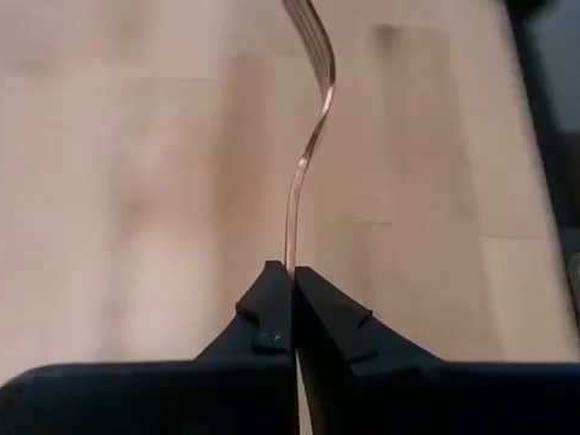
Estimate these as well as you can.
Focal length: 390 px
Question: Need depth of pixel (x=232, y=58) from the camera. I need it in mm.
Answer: 229

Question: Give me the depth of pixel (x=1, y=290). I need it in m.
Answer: 0.165

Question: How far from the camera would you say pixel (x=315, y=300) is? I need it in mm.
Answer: 83

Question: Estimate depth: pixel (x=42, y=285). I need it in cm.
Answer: 16.9

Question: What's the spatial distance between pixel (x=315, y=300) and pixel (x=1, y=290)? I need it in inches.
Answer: 6.2

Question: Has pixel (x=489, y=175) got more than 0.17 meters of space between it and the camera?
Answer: Yes

